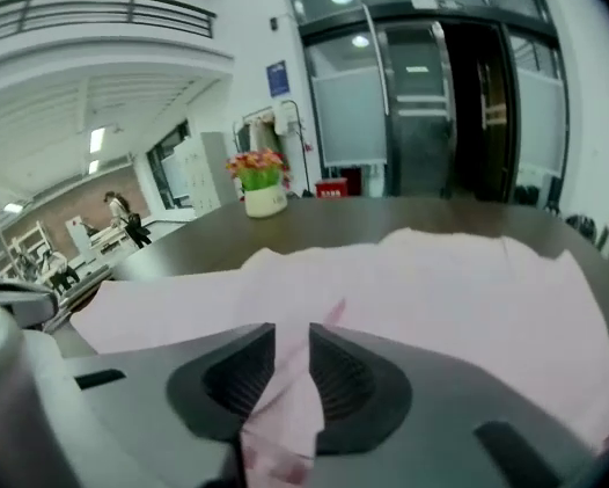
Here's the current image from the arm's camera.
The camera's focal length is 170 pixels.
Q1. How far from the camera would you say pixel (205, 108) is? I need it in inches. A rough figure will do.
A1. approximately 90 inches

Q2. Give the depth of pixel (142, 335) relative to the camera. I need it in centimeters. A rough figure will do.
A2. approximately 15 centimeters

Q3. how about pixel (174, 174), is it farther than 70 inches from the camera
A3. yes

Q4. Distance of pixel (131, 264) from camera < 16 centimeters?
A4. no

